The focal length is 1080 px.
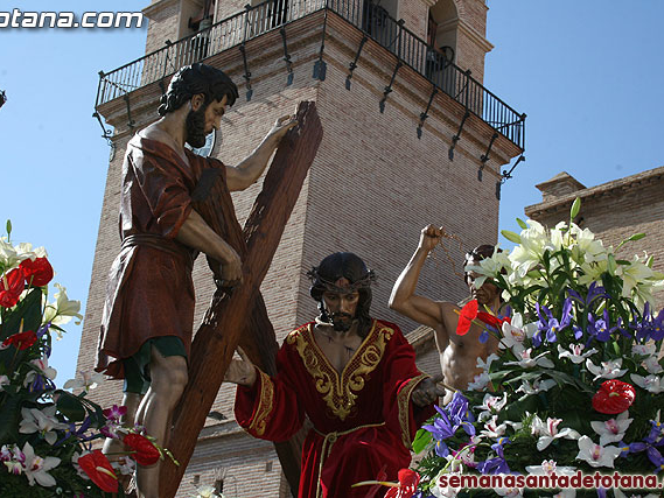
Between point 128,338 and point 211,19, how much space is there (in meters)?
20.4

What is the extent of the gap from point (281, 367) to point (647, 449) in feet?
7.94

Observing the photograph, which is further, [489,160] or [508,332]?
[489,160]

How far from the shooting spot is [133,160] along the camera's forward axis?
4.86 m

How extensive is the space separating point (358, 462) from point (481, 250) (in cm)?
149

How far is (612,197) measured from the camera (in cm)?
1937

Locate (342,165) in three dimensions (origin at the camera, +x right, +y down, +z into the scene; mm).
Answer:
(195, -1562, 20171)

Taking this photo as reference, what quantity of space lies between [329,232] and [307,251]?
83 centimetres

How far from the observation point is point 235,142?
837 inches

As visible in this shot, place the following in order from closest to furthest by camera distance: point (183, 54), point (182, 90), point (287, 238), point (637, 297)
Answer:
point (637, 297) < point (182, 90) < point (287, 238) < point (183, 54)

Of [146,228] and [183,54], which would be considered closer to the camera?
[146,228]

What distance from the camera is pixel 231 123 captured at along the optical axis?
2146 centimetres

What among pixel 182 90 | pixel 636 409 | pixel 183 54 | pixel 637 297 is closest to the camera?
pixel 636 409

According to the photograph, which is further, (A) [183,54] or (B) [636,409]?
(A) [183,54]

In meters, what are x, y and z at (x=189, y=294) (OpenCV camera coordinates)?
(-0.62, 0.20, 4.71)

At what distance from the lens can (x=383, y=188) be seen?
68.8ft

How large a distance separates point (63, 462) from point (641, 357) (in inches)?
77.3

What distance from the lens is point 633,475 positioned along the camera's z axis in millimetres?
3184

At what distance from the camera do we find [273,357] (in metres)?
5.35

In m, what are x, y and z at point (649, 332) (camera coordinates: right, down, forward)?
(1.07, 0.28, 3.66)

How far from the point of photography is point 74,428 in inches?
149

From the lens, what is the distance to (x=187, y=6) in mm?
24738

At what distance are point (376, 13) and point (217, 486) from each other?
10084mm
